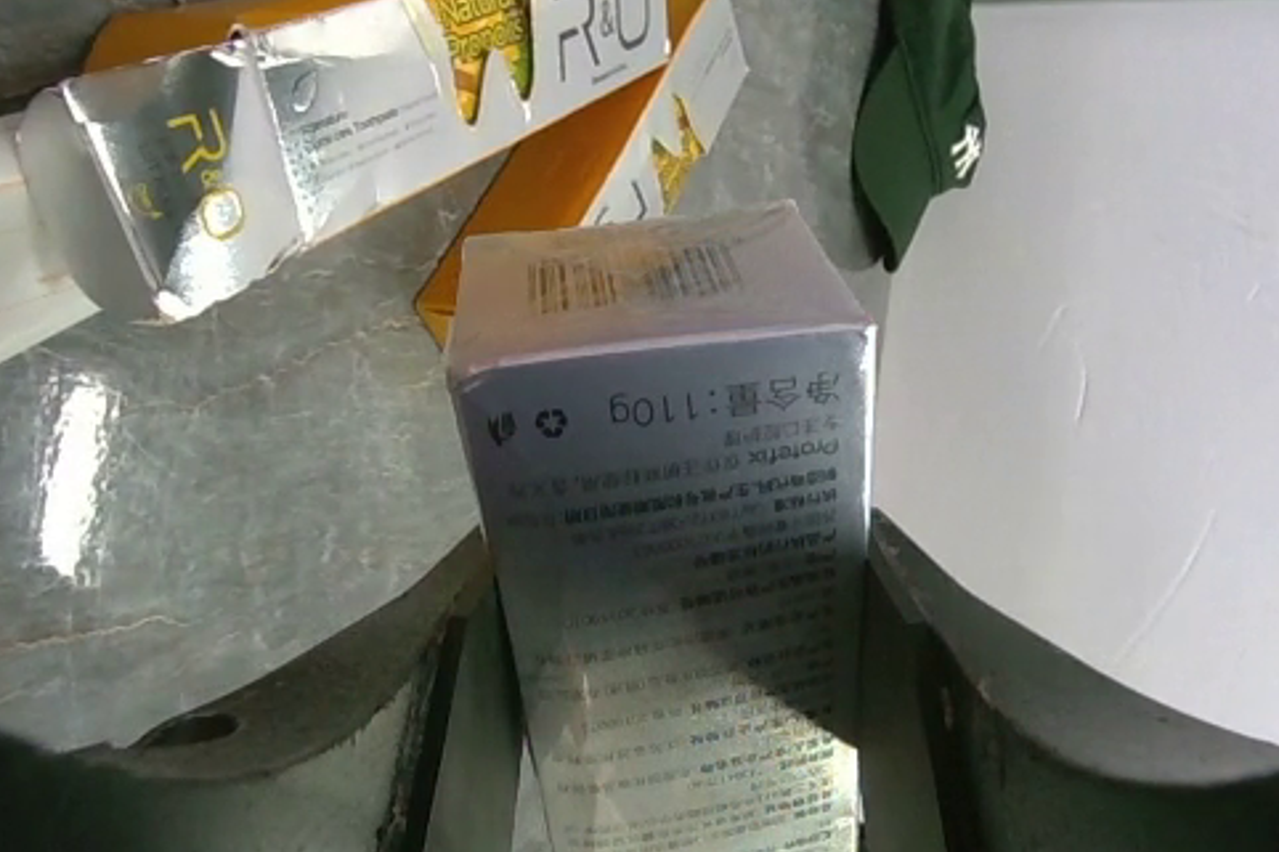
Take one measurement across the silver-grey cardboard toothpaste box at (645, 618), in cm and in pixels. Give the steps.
True span ≈ 3.9 cm
Endpoints: (508, 618), (855, 618)
Apparent span = 855 - 508 = 347 px
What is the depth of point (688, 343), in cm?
10.0
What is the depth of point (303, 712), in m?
0.078
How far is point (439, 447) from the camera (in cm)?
33.6
